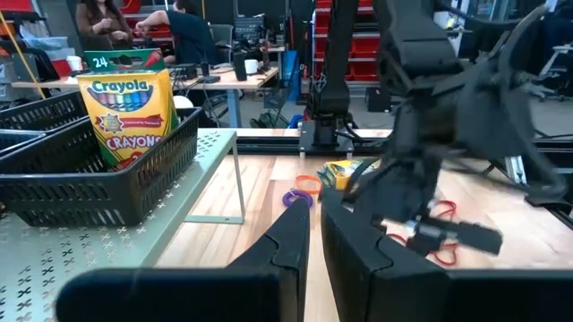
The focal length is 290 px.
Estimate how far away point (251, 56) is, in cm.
216.8
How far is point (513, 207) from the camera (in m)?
0.475
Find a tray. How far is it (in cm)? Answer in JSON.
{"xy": [68, 195], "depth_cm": 19.0}
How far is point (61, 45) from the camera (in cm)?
220.4
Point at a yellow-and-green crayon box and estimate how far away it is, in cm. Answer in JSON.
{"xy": [128, 97], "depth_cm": 25.8}
